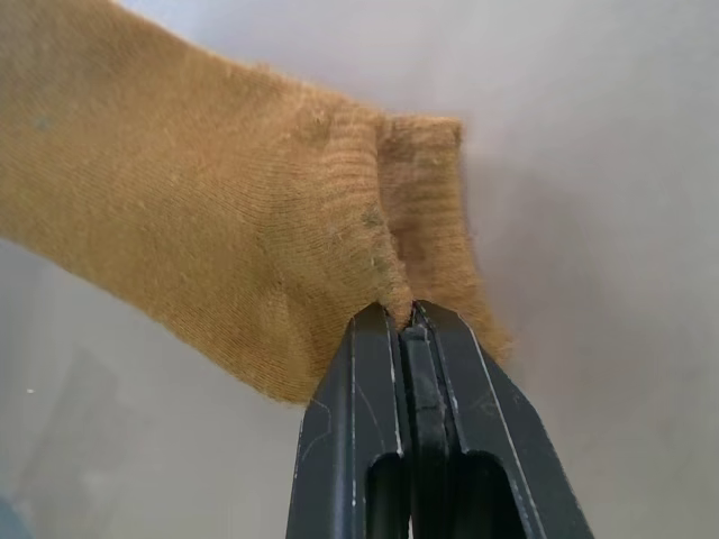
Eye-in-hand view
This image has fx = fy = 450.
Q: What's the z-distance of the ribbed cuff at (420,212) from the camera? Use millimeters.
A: 106 millimeters
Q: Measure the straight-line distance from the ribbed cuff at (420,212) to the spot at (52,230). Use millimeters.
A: 105 millimeters
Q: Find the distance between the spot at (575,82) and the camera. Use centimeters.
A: 12.2 centimeters
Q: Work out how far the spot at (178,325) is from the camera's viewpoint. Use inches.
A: 4.7 inches
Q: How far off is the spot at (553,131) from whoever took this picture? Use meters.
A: 0.122 meters
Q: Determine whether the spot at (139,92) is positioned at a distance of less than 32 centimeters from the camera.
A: Yes
